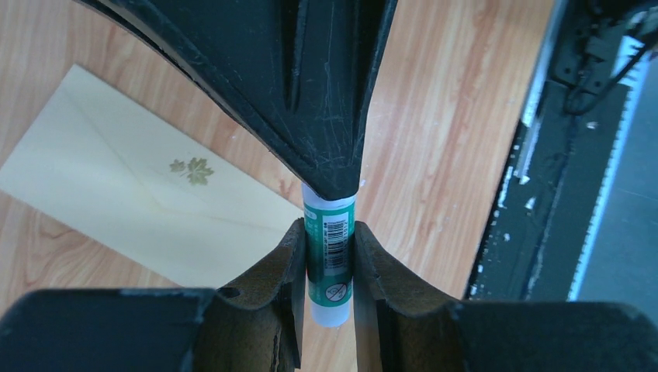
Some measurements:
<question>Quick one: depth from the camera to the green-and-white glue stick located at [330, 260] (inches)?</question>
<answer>4.9 inches.</answer>
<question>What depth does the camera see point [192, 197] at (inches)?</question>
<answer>Maybe 10.9 inches.</answer>
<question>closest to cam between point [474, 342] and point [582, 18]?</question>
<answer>Point [474, 342] is the nearer one.</answer>
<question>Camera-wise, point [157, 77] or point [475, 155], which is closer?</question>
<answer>Point [157, 77], I think.</answer>
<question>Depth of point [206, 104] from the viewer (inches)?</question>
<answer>I'd say 10.8 inches.</answer>
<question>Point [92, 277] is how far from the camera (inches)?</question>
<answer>That's 10.6 inches.</answer>
